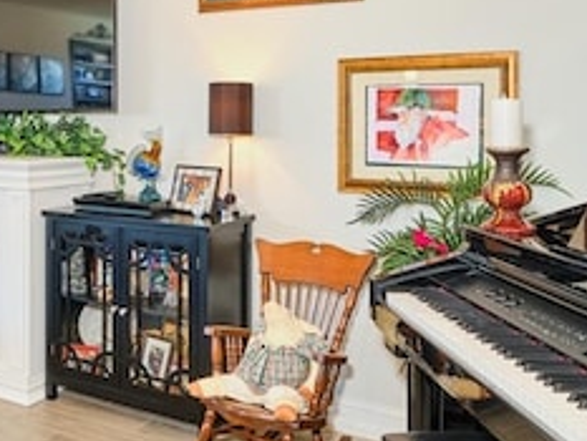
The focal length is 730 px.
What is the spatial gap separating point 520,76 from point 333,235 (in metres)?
0.90

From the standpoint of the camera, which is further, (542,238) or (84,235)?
(84,235)

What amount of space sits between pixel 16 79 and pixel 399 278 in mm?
2233

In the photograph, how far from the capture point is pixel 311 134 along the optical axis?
3033 mm

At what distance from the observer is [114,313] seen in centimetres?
300

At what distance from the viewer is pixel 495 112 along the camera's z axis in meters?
2.26

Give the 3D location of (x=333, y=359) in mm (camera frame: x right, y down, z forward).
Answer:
(108, 439, 2572)

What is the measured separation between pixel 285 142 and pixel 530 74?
934 mm

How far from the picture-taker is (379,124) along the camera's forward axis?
2.91 m

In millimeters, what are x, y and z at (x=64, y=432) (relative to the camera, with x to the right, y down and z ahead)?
(-902, 816, 2871)

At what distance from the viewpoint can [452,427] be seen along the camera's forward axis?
211cm

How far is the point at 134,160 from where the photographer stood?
10.5ft

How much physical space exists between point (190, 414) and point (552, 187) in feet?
5.05

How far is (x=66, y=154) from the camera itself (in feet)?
10.9

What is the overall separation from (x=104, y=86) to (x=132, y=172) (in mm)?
419

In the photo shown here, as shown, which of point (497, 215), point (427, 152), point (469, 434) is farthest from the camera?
point (427, 152)

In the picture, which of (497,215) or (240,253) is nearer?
(497,215)

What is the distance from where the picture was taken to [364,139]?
294 cm

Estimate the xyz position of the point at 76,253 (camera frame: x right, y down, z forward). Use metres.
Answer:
(-0.93, 0.14, 3.07)

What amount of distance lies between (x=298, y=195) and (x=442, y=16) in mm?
884

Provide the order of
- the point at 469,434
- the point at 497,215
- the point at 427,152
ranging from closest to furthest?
the point at 469,434 → the point at 497,215 → the point at 427,152

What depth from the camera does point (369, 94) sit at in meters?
2.91

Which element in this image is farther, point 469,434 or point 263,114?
point 263,114
